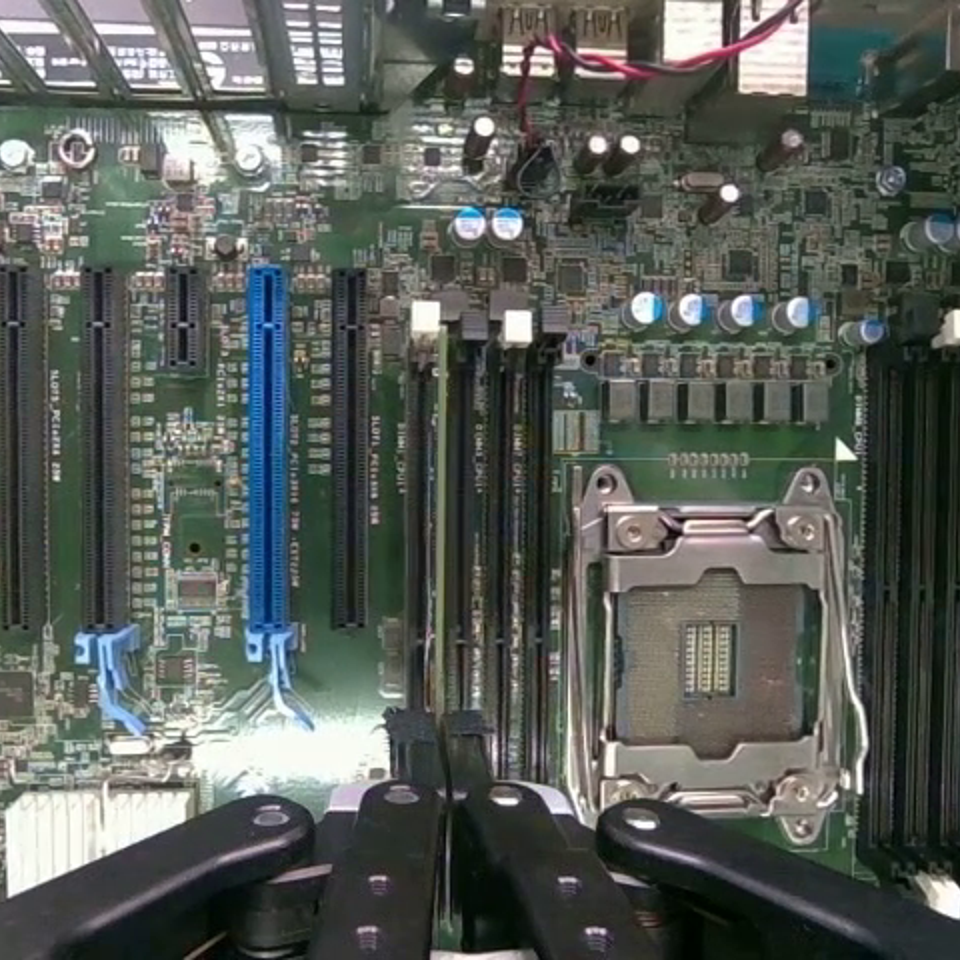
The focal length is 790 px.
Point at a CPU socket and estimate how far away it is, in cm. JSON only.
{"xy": [711, 679], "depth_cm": 20.9}
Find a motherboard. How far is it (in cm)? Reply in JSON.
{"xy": [279, 449], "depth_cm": 19.7}
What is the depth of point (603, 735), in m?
0.207
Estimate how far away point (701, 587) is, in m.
0.207
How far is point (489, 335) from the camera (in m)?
0.196
